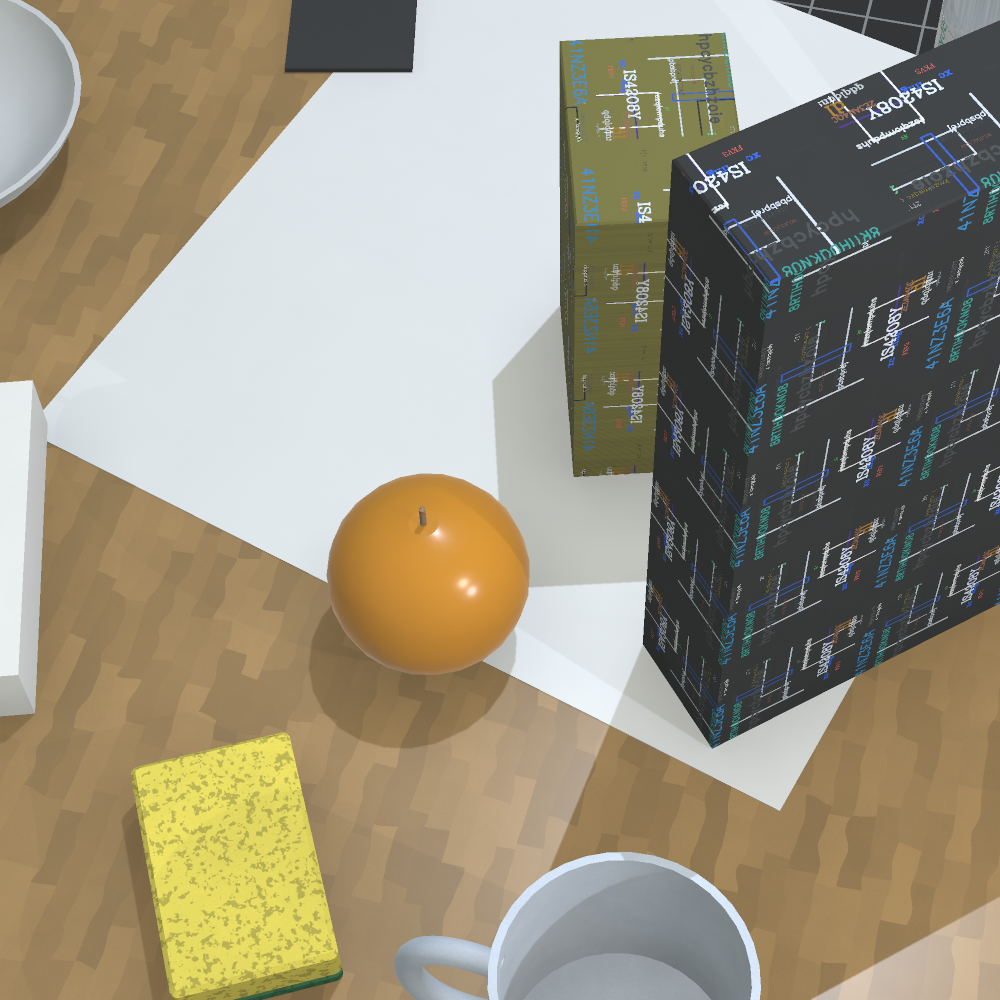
i need the depth for the box at (625, 224)
Answer in centimeters.
Answer: 79.2
How far back from the lens is the point at (804, 642)? Answer in centimeters.
Answer: 81.9
Between the point at (820, 921) and the box at (625, 224), what's the distance? Answer in centimeters.
Answer: 27.2
Estimate the camera's range to the sponge at (235, 873). Answer in centimeters.
Answer: 80.5
